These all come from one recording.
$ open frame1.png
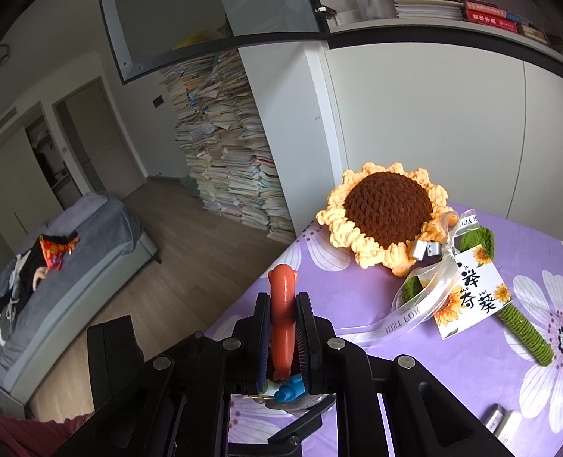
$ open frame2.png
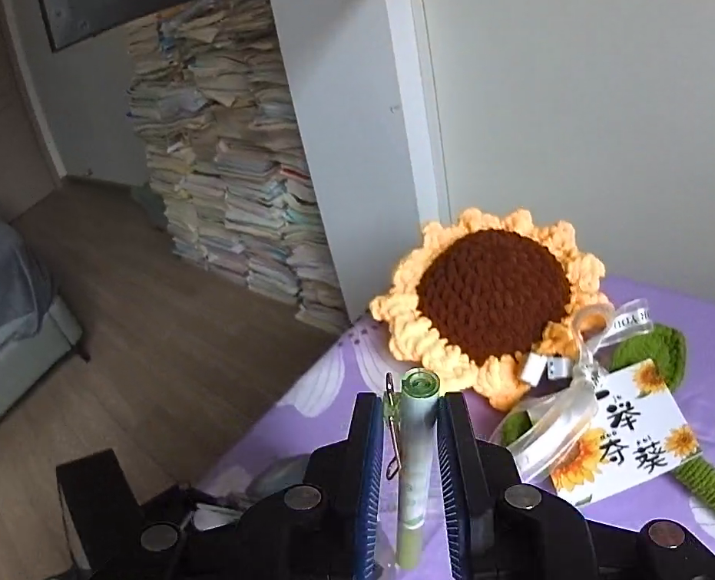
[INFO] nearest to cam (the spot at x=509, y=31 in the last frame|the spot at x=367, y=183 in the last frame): the spot at x=509, y=31 in the last frame
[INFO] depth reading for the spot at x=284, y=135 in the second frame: 0.974 m
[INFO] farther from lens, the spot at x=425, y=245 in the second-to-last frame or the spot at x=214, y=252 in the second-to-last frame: the spot at x=214, y=252 in the second-to-last frame
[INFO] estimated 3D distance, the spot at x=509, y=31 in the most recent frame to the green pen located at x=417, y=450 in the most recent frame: 0.604 m
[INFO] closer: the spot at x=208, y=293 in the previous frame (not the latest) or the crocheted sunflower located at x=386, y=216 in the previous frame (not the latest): the crocheted sunflower located at x=386, y=216 in the previous frame (not the latest)
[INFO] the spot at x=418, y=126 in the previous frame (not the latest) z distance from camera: 0.466 m
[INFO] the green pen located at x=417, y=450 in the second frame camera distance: 0.126 m
